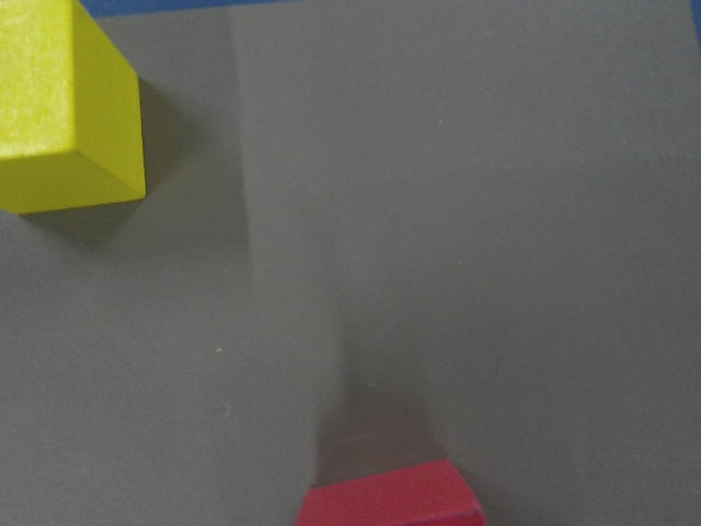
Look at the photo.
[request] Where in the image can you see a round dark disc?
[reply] No round dark disc in view, so I can't say.
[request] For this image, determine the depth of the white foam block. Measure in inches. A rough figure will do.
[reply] I don't see any white foam block in this image.
